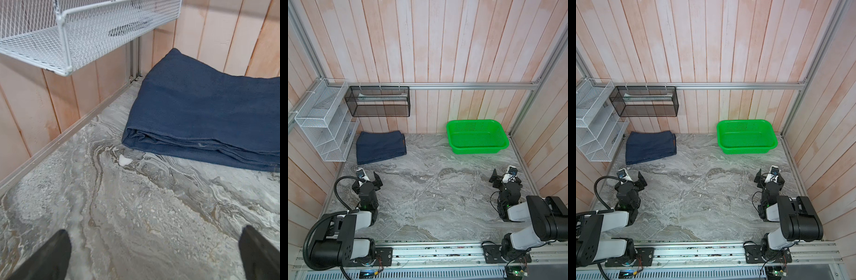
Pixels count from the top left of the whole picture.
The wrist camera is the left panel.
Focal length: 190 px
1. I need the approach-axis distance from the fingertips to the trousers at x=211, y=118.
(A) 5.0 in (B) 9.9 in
(B) 9.9 in
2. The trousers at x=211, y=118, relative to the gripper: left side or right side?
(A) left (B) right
(B) right
